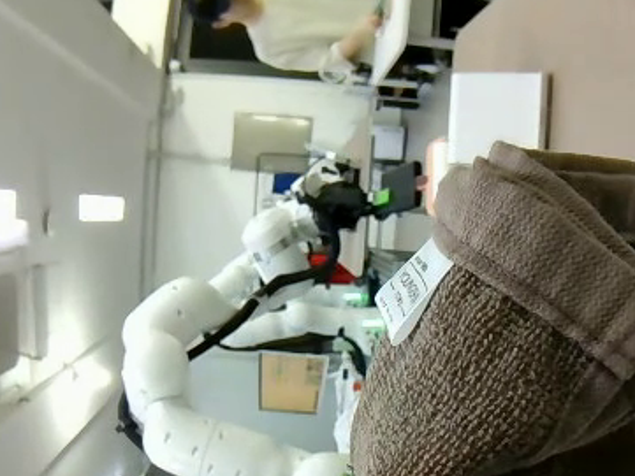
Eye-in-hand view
1. Between the surface at x=250, y=174 and the surface at x=13, y=406, which is further from where the shot was taken?
1) the surface at x=250, y=174
2) the surface at x=13, y=406
1
2. ok so the surface at x=586, y=276 and the surface at x=18, y=227, which one is further away from the camera in this shot
1) the surface at x=586, y=276
2) the surface at x=18, y=227
2
3. I'd like the distance from the camera to the surface at x=27, y=399.
1) 3.53 meters
2) 8.39 meters
3) 2.29 meters
4) 5.44 meters
1
4. Give me the range from the camera to the surface at x=584, y=253.
1) 0.18 meters
2) 0.11 meters
2
5. Depth estimate for the surface at x=335, y=113, please.
1) 14.43 meters
2) 23.19 meters
3) 5.59 meters
4) 8.98 meters
3
6. Report the point-to-point distance between the surface at x=18, y=227 and the surface at x=335, y=113.
1) 2.99 meters
2) 13.95 meters
3) 6.46 meters
4) 30.15 meters
1
7. Any idea how far the surface at x=27, y=399 is from the surface at x=13, y=406?
1) 0.15 meters
2) 0.08 meters
1
